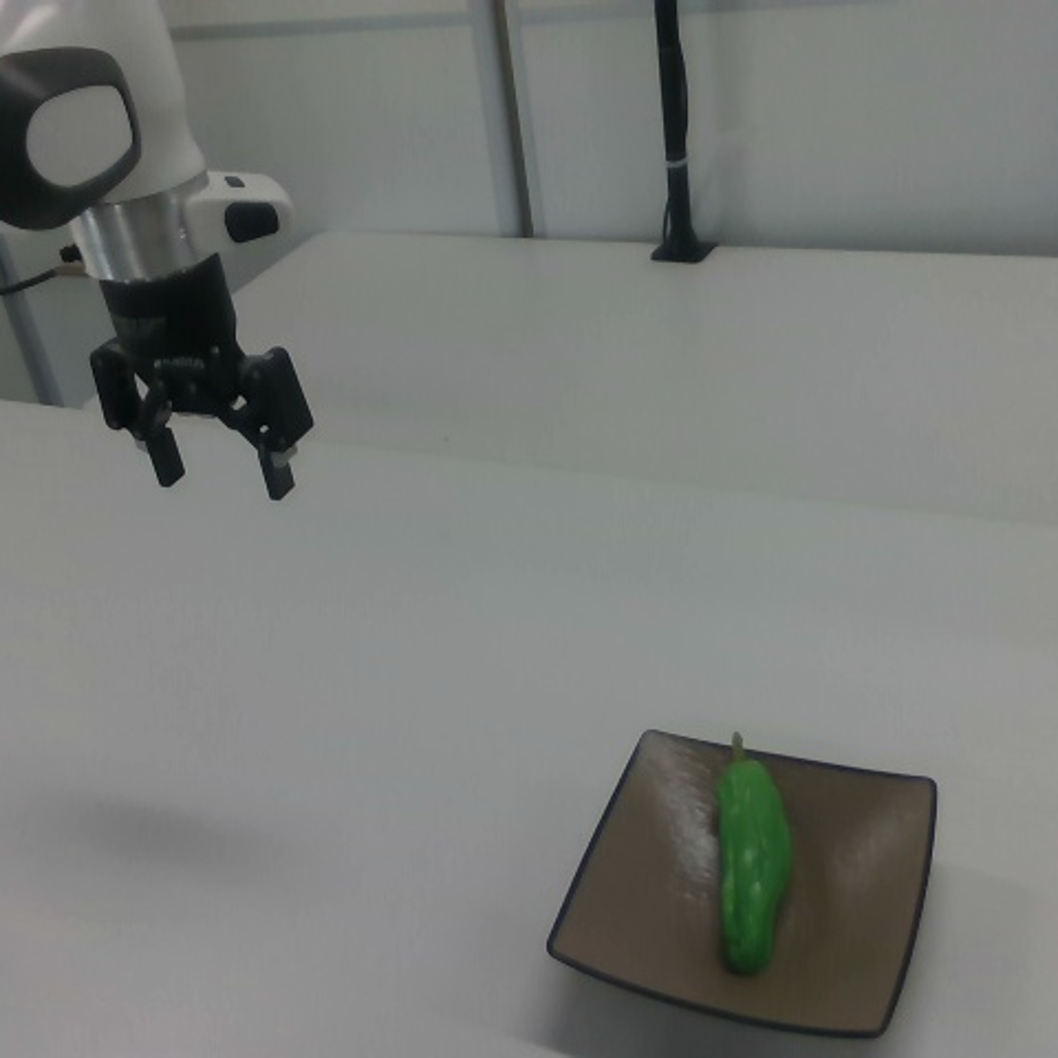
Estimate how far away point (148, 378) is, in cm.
87.7
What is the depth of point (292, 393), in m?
0.856
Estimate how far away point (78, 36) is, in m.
0.709
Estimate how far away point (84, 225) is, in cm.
78.2
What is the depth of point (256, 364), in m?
0.831
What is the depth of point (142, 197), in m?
0.769
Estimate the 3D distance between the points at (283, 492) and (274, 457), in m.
0.030
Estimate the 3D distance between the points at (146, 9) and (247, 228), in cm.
13.3
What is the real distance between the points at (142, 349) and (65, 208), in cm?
13.6
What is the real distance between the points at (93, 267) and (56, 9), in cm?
15.2
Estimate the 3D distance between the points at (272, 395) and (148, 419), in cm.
10.5
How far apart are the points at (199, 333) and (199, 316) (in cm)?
1.1
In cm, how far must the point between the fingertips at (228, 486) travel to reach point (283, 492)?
4.9
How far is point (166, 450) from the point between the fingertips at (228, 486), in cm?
5.0
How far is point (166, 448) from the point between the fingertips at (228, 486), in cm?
5.1
